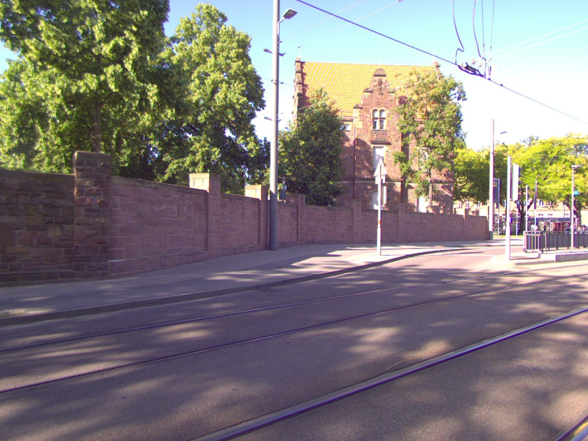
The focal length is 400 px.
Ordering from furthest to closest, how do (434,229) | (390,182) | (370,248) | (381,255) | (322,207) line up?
(390,182) → (434,229) → (322,207) → (370,248) → (381,255)

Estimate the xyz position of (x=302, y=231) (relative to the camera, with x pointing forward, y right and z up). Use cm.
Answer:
(2170, 45, -61)

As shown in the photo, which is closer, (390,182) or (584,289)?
(584,289)

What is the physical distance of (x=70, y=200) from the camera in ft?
28.1

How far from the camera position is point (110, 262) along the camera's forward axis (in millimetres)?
8963

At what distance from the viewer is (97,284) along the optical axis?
7939 mm

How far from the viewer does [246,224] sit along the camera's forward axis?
15.8 meters

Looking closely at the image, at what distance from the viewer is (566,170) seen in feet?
157

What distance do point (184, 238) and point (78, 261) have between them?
3584mm

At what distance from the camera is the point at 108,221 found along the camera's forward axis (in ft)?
29.6

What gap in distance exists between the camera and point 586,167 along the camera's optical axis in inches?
1946

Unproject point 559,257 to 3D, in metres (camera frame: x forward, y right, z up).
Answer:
(17.90, 11.60, -1.55)

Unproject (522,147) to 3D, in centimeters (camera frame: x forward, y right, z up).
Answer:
(5463, 3063, 948)

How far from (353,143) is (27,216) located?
3846 cm

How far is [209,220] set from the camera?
12.9m

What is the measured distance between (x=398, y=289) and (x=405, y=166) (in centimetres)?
3245

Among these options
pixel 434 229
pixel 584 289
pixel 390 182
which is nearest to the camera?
pixel 584 289

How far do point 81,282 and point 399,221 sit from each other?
2313 centimetres

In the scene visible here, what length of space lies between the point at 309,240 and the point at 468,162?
46551 mm

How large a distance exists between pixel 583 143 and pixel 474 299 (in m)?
55.2

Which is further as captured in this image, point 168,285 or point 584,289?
point 584,289

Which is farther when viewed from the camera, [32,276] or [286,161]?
[286,161]

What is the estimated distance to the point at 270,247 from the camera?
1693 cm
